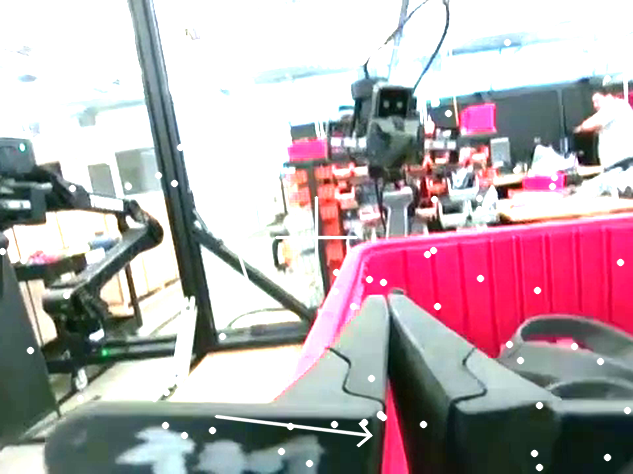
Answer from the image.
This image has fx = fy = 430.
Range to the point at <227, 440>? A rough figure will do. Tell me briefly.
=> Roughly 4 centimeters.
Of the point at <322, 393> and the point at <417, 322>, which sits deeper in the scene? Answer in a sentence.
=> It would be the point at <417, 322>.
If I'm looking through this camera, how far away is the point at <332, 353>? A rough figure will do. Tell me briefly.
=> Depth: 7 centimeters.
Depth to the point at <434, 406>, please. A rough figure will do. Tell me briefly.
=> Maybe 6 centimeters.
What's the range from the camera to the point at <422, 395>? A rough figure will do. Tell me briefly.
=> Roughly 7 centimeters from the viewpoint.
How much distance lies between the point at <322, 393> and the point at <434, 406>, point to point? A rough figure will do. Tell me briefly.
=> ~2 centimeters
